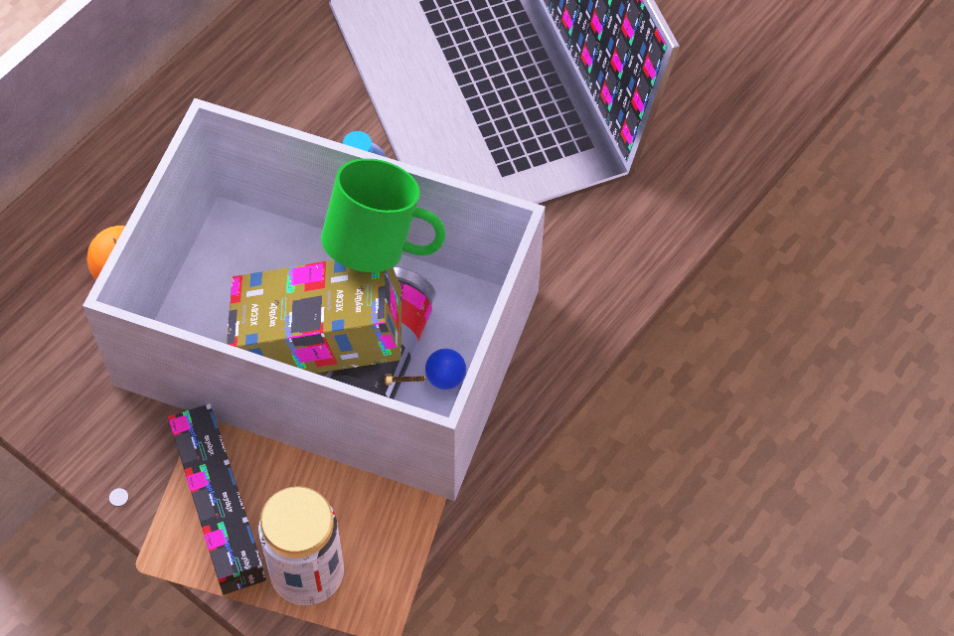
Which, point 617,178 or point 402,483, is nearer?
point 402,483

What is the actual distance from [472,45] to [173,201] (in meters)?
0.429

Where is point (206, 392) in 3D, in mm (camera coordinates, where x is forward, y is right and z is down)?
(1781, -271, 74)

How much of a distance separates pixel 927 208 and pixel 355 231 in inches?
52.53

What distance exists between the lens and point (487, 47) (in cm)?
205.6

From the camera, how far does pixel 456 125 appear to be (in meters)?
2.003

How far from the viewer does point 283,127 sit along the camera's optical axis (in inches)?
71.19

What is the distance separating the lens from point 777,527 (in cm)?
251.1

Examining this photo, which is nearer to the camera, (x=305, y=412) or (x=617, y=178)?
(x=305, y=412)

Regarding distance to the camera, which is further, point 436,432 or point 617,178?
point 617,178

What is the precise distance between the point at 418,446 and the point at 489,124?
0.455 meters

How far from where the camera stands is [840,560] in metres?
2.487

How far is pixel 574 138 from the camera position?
199.6 cm

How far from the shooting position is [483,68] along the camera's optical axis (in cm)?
204.3

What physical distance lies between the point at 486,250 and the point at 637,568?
0.776 meters

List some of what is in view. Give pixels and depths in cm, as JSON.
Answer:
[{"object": "box", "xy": [217, 499], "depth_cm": 174.7}, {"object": "jar", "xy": [301, 546], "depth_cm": 162.4}]

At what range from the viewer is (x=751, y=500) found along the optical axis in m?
2.530

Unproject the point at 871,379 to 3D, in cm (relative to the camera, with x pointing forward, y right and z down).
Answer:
(262.6, 58.1, 9.0)
